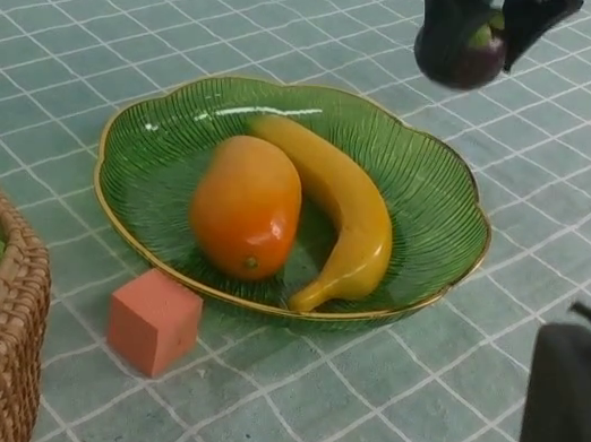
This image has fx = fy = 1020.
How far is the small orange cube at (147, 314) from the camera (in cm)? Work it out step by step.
Actual size ≈ 5.4 cm
Endpoints: (117, 288), (188, 350)
Size in the image = √((188 − 117)² + (350 − 288)²) = 94 px
Depth = focal length × actual size / size in the image = 1020 × 5.4 / 94 = 58.6 cm
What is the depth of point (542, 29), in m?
0.648
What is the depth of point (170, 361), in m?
0.561
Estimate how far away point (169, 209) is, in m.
0.671
